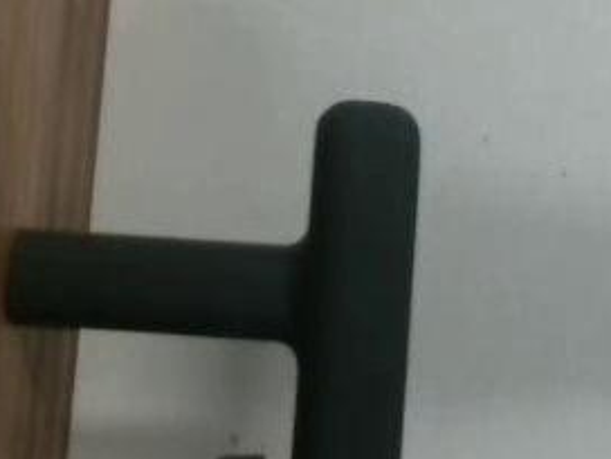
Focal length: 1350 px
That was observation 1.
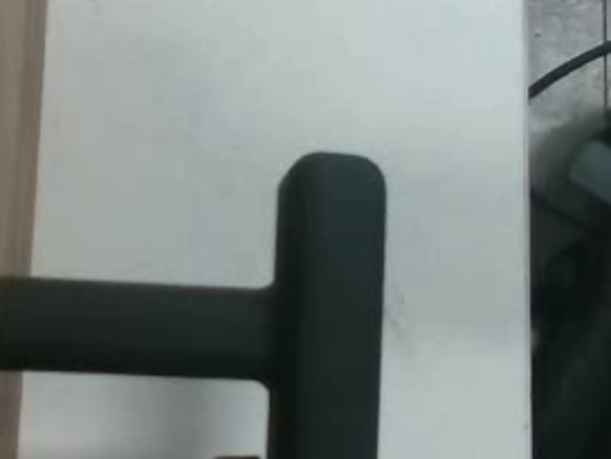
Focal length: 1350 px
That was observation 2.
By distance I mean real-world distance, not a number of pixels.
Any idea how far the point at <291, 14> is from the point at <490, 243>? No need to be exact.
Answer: My estimate is 6 cm.
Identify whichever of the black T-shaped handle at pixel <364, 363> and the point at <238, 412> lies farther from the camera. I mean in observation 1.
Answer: That would be the point at <238, 412>.
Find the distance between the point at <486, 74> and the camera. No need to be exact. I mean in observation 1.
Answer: Around 26 cm.
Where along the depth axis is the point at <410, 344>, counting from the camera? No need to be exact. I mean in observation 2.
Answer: Depth: 27 cm.
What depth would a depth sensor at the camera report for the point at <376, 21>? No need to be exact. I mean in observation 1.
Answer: Its depth is about 27 cm.
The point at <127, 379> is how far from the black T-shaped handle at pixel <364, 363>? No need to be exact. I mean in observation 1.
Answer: It's about 11 cm.
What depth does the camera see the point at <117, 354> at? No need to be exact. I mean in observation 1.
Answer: 26 cm, roughly.
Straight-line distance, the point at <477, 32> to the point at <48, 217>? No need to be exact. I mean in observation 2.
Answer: Just about 10 cm.
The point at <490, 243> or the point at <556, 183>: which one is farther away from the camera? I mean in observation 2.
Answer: Looks like the point at <556, 183>.
